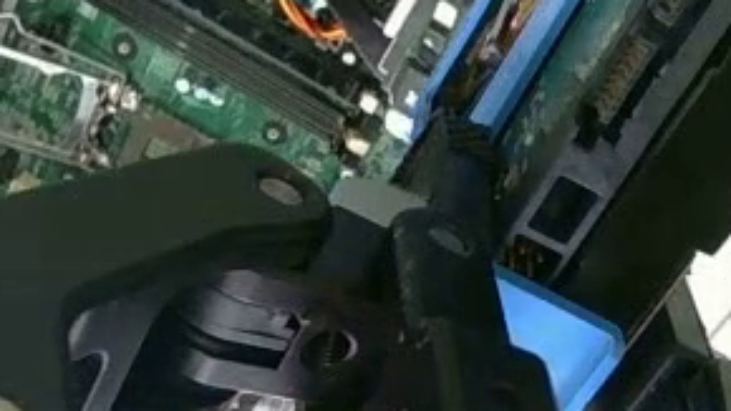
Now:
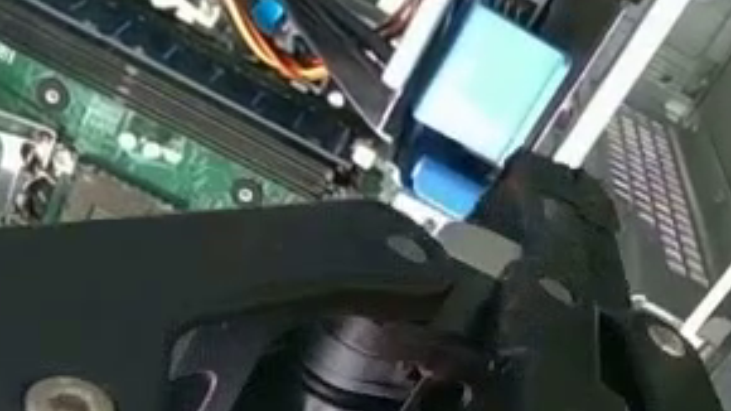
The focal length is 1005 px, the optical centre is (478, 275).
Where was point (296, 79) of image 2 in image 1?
[319, 40]
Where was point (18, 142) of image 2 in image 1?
[95, 83]
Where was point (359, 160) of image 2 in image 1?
[365, 106]
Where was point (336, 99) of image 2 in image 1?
[349, 58]
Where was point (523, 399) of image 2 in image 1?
on the gripper
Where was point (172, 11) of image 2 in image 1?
out of view
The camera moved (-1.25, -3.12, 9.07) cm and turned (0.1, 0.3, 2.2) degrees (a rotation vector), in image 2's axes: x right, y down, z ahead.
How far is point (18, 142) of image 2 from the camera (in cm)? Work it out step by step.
Same point in image 1: (95, 83)
Lens distortion: small
Without the rotation = (95, 83) rotated by (-0.1, -0.3, -2.2) degrees = (82, 99)
Parallax in x = 82 − 18 = 64 px
Pixels from centre = 82 − 478 = -396 px
Depth = (focal length × move right − pixels from centre × move ahead) ÷ parallax = (1005 × (-1.25) − (-396) × 9.07) ÷ 64 = (-1256.25 − (-3591.72)) ÷ 64 = 2335.47 ÷ 64 = 36.5 cm
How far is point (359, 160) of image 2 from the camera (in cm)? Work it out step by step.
Same point in image 1: (365, 106)
Lens distortion: small
Without the rotation = (365, 106) rotated by (-0.1, -0.3, -2.2) degrees = (353, 112)
Parallax in y = 112 − 160 = -48 px
Pixels from centre = 112 − 275 = -163 px
Depth = (focal length × move down − pixels from centre × move ahead) ÷ parallax = (1005 × (-3.12) − (-163) × 9.07) ÷ (-48) = (-3135.6 − (-1478.41)) ÷ (-48) = -1657.19 ÷ (-48) = 34.5 cm
